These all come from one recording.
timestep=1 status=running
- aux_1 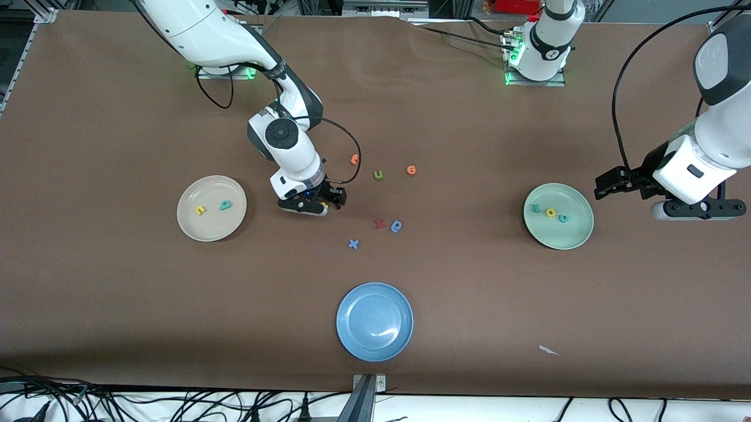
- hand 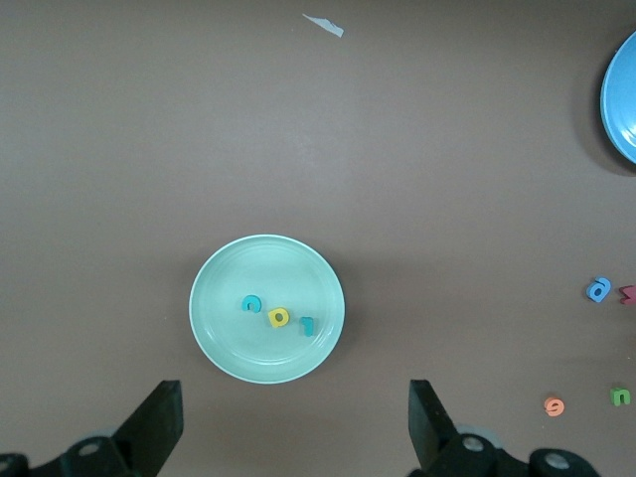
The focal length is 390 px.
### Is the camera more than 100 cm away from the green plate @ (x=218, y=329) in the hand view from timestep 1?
Nope

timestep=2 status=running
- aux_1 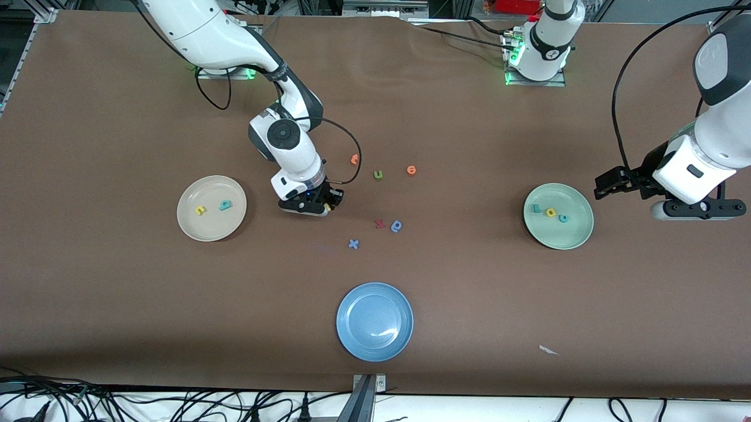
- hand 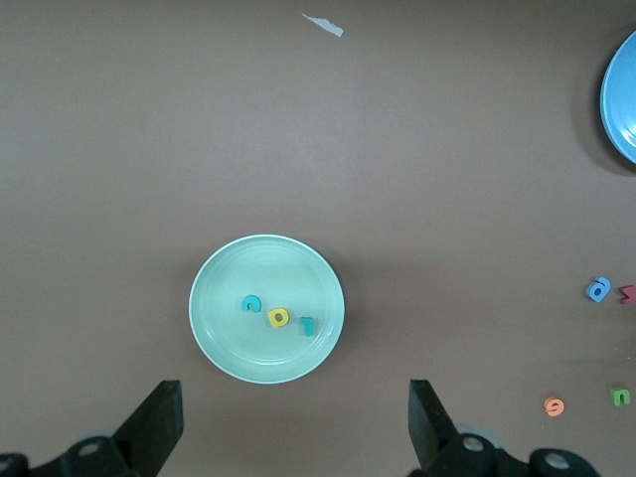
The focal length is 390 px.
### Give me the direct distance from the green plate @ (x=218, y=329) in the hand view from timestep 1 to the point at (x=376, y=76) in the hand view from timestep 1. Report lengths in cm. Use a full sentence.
The distance separating the green plate @ (x=218, y=329) in the hand view from timestep 1 and the point at (x=376, y=76) in the hand view from timestep 1 is roughly 38.7 cm.

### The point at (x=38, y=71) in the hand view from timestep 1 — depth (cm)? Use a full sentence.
The point at (x=38, y=71) in the hand view from timestep 1 has a depth from the camera of 47.0 cm.

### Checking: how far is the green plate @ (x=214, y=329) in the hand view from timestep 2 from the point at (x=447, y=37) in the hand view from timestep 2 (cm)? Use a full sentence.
The estimated distance from the point at (x=447, y=37) in the hand view from timestep 2 to the green plate @ (x=214, y=329) in the hand view from timestep 2 is 48.2 cm.

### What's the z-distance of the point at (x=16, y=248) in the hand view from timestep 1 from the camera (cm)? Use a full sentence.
The point at (x=16, y=248) in the hand view from timestep 1 is at a depth of 49.5 cm.

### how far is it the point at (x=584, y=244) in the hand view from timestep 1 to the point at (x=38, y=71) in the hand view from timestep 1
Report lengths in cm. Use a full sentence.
The actual distance between the point at (x=584, y=244) in the hand view from timestep 1 and the point at (x=38, y=71) in the hand view from timestep 1 is close to 74.4 cm.

